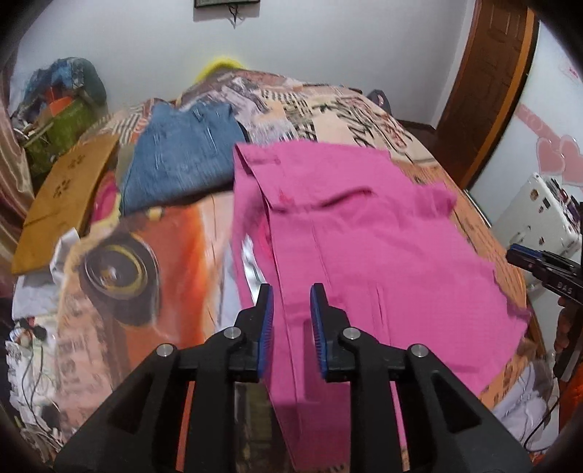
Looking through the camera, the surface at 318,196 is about 245 millimeters away.
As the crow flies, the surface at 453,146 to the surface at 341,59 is 1386 millimeters.
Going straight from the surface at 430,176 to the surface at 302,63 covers 1367 millimeters.
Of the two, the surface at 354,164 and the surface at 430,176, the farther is the surface at 430,176.
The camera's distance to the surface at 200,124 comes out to 394 millimeters.
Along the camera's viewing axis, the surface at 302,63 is 1244 millimeters out.
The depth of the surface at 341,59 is 1259 millimeters.
